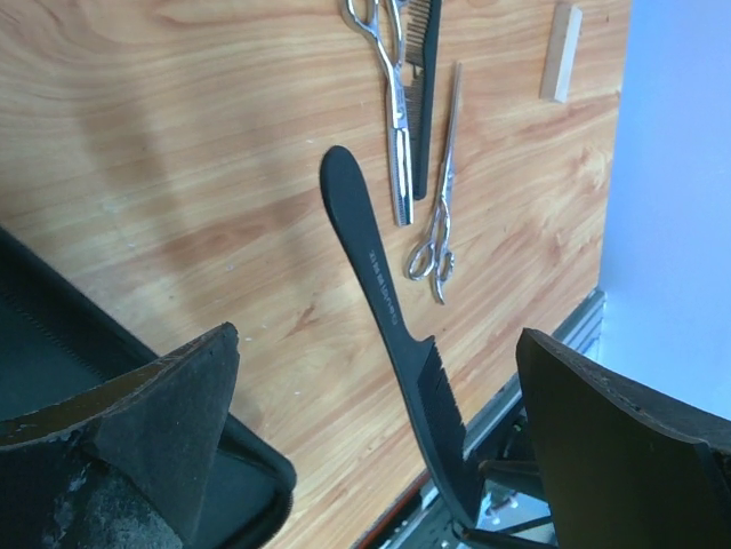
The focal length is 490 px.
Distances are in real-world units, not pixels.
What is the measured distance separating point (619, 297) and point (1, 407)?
2.418 feet

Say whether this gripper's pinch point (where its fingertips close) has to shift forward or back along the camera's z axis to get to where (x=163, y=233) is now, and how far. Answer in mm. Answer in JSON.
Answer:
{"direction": "forward", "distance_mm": 55}

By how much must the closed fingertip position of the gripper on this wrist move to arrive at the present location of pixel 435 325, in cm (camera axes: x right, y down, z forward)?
(5.1, 2.1, 23.3)

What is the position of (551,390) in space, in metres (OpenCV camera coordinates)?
(0.045, 0.028, 0.117)

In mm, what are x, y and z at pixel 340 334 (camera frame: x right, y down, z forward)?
(-15, 36, 302)

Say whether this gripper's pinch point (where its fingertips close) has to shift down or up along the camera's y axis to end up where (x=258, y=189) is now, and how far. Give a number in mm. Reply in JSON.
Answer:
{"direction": "up", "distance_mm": 59}

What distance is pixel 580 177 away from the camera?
538 mm

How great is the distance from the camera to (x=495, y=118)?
1.232 feet

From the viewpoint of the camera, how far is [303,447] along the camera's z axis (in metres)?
0.30

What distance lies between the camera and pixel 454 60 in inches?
12.56

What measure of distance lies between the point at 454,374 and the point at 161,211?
29.6cm

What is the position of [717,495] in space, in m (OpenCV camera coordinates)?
(0.044, 0.028, 0.060)

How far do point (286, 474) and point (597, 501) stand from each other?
0.17 m

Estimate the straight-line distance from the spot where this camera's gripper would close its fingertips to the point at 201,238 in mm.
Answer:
107

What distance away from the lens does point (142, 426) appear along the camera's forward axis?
88 millimetres

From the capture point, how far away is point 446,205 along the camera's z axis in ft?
1.14

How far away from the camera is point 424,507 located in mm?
447

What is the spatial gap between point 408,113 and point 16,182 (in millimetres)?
206

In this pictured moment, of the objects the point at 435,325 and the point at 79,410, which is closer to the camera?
the point at 79,410

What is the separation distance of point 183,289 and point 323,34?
0.451 feet

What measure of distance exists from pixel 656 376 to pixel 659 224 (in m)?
0.24

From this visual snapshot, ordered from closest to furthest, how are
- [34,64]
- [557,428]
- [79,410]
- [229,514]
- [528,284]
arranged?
[79,410], [557,428], [34,64], [229,514], [528,284]

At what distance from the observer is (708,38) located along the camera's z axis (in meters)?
0.53

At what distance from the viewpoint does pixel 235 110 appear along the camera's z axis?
8.46 inches

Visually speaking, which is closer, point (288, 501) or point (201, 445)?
point (201, 445)

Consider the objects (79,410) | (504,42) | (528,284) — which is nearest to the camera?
(79,410)
